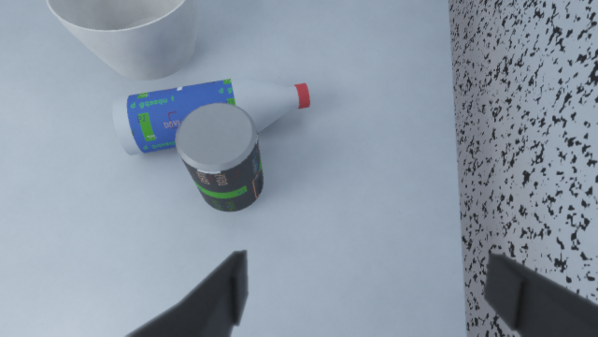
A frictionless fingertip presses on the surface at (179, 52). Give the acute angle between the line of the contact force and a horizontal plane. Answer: 15°.
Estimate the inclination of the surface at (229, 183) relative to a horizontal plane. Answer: 90°.
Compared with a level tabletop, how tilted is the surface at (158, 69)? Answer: 74°.
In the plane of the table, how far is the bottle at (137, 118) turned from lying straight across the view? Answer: 13°.
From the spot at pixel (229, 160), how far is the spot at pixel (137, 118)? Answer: 14 centimetres.
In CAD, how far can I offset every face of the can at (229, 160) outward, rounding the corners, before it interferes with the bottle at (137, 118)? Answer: 1 centimetre.
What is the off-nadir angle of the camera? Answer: 27°.
